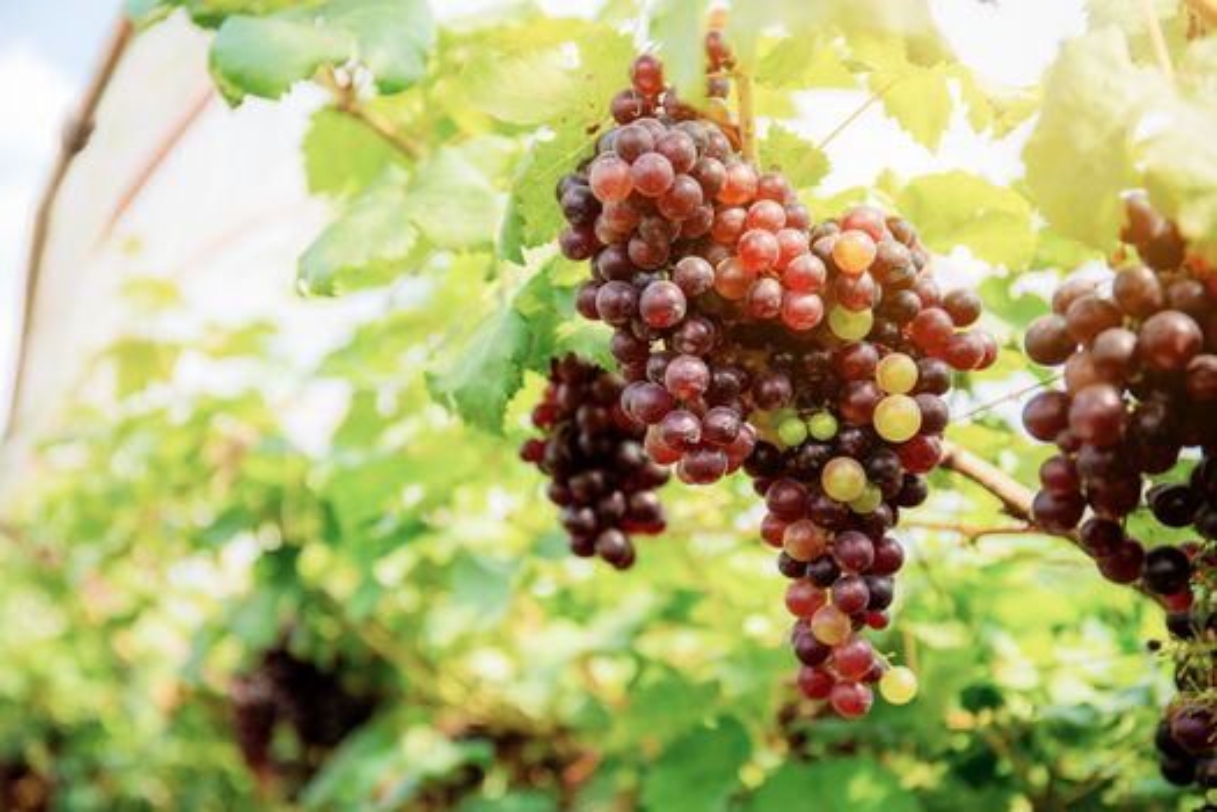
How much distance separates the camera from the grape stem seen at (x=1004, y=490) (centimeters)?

69.9

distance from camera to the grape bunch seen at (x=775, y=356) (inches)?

25.7

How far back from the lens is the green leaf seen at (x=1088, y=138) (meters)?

0.576

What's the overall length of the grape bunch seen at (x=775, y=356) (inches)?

10.4

